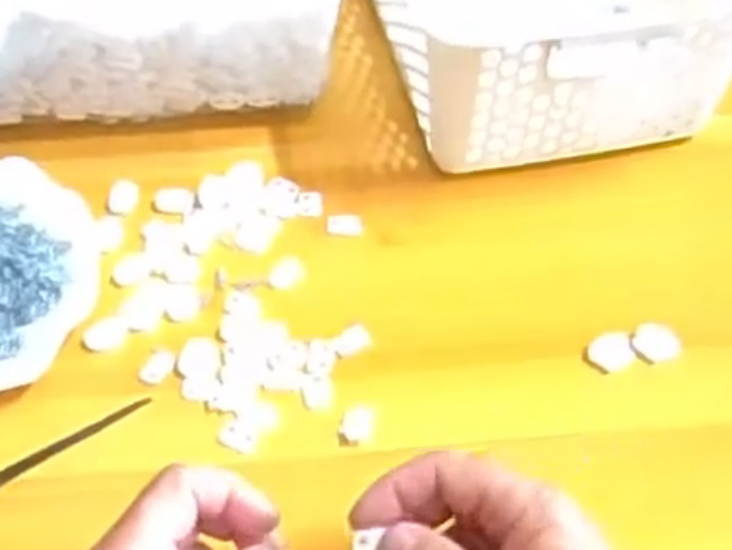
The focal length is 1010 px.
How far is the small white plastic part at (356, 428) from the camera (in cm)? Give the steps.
Opposite edges: (356, 406), (356, 446)
Real span: about 2.0 cm
Apparent span = 446 - 406 = 40 px
Distance = focal length * real span / apparent span = 1010 * 2.0 / 40 = 50.5 cm
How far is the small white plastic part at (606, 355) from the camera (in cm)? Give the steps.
Opposite edges: (583, 356), (637, 356)
Real span: about 2.8 cm
Apparent span = 637 - 583 = 54 px
Distance = focal length * real span / apparent span = 1010 * 2.8 / 54 = 52.4 cm
